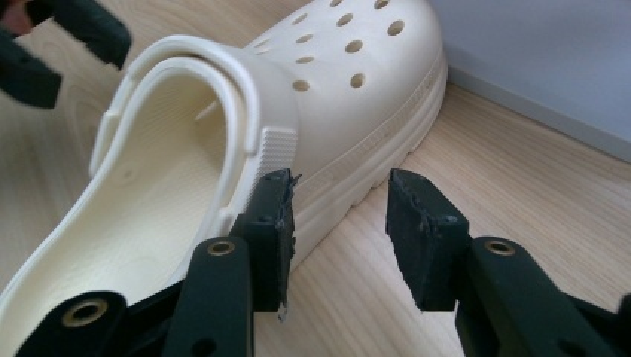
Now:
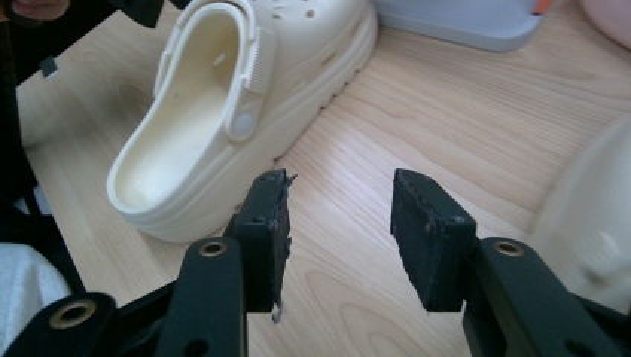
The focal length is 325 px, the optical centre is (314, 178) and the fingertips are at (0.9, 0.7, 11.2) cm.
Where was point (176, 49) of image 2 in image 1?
[126, 112]
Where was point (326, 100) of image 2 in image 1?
[360, 197]
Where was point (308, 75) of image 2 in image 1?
[341, 172]
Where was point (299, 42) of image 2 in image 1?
[336, 129]
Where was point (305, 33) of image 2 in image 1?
[347, 114]
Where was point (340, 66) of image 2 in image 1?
[387, 151]
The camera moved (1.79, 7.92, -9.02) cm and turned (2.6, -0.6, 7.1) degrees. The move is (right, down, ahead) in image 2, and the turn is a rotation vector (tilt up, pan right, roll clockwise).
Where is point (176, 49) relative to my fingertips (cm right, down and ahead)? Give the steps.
Same point in image 1: (126, 112)
Lens distortion: small
With the camera's turn undone = (126, 112) rotated by (-2.6, 0.6, -7.1) degrees = (126, 151)
Parallax in y = 151 - 49 = 102 px
Pixels from centre = 151 - 178 = -27 px
Depth = (focal length * move down - pixels from centre * move ahead) / parallax = (325 * 7.92 - (-27) * (-9.02)) / 102 = (2574 - 243.54) / 102 = 2330.46 / 102 = 22.8 cm
Right of the camera = (x - centre x) * depth / focal length = (176 - 314) * 22.8 / 325 = -9.7 cm
Down from the camera = (y - centre y) * depth / focal length = (49 - 178) * 22.8 / 325 = -9.0 cm
From the fingertips = (right, down, depth) - fingertips = (-9.7, -9.0, 22.8) - (0.9, 0.7, 11.2) = (-10.6, -9.7, 11.6) cm
Between the fingers? no
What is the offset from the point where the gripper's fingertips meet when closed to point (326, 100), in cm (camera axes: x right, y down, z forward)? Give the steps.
Same point in image 1: (360, 197)
Lens distortion: small
With the camera's turn undone = (360, 197) rotated by (-2.6, 0.6, -7.1) degrees = (367, 206)
Parallax in y = 206 - 100 = 106 px
Pixels from centre = 206 - 178 = 28 px
Depth = (focal length * move down - pixels from centre * move ahead) / parallax = (325 * 7.92 - 28 * (-9.02)) / 106 = (2574 - (-252.56)) / 106 = 2826.56 / 106 = 26.7 cm
Right of the camera = (x - centre x) * depth / focal length = (326 - 314) * 26.7 / 325 = 1.0 cm
Down from the camera = (y - centre y) * depth / focal length = (100 - 178) * 26.7 / 325 = -6.4 cm
From the fingertips = (right, down, depth) - fingertips = (1.0, -6.4, 26.7) - (0.9, 0.7, 11.2) = (0.1, -7.1, 15.5) cm
Between the fingers? no
